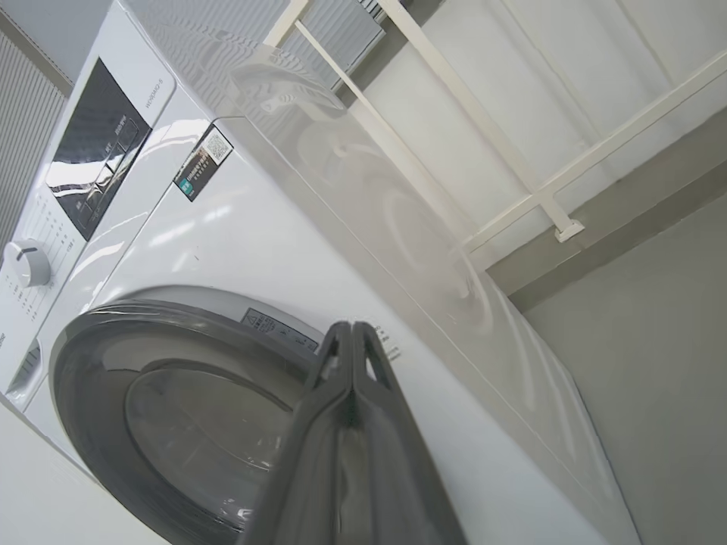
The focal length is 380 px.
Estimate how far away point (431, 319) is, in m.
0.367
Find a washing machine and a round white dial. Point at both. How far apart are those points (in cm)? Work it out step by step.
Washing machine: at (281, 250), depth ≈ 32.4 cm
Round white dial: at (27, 262), depth ≈ 41.0 cm
Difference across the image ≈ 29.5 cm
Depth difference = 41.0 - 32.4 = 8.6 cm
Straight-line distance = √(difference across the image² + depth difference²) = √(29.5² + 8.6²) = 30.7 cm
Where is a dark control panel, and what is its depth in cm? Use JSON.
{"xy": [95, 152], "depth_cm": 35.3}
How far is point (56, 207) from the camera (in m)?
0.393
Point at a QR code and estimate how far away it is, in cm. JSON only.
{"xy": [216, 147], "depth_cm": 30.7}
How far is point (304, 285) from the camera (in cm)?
33.0
